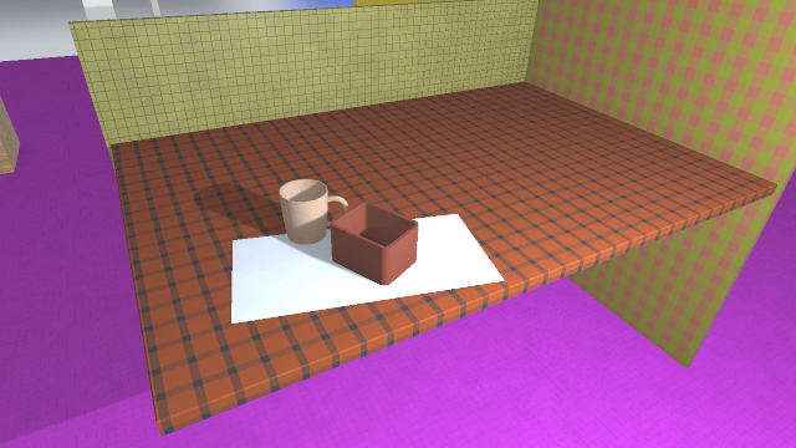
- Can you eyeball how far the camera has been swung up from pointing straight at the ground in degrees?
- 57 degrees
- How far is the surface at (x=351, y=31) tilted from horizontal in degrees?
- 90 degrees
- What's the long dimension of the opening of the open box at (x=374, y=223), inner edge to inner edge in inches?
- 4.4 in
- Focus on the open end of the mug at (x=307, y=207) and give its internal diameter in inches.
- 3.2 in
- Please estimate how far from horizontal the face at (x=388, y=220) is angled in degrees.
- 89 degrees
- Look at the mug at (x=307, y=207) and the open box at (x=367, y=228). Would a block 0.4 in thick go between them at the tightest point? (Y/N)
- Y
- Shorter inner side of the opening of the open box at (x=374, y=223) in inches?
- 3.4 in
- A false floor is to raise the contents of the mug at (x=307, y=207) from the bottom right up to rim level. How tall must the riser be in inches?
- 3.4 in
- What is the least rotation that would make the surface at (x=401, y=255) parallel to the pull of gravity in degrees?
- 0 degrees
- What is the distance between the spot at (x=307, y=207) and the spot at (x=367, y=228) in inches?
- 4.8 in
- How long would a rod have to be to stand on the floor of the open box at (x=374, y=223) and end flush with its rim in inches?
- 2.7 in
